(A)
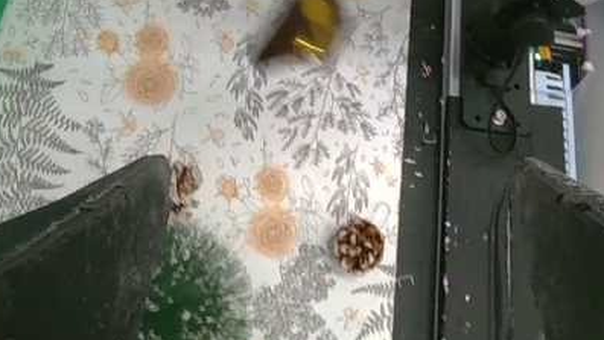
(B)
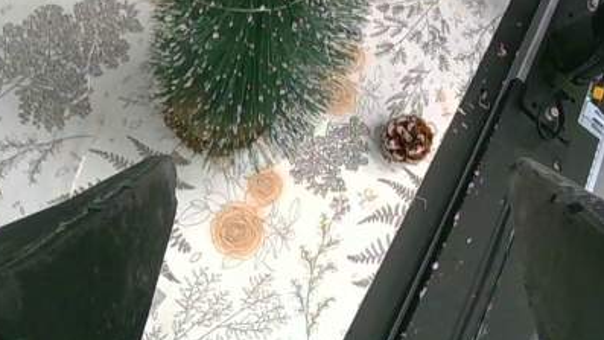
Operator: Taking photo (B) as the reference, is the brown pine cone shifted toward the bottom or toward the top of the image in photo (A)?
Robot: Toward the bottom
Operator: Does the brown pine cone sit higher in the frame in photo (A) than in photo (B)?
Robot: No
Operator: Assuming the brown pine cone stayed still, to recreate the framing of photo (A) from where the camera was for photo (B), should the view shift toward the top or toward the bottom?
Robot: Toward the top
